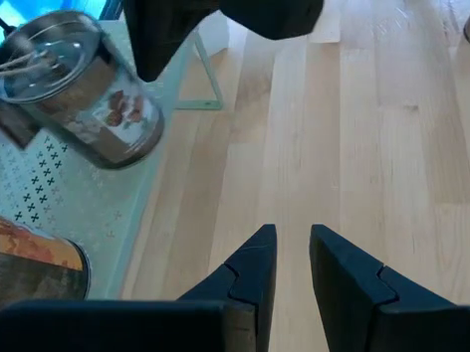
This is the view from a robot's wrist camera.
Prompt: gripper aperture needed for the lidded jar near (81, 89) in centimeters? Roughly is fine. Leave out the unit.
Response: 7

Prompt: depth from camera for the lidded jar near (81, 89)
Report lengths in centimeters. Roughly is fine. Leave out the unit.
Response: 20

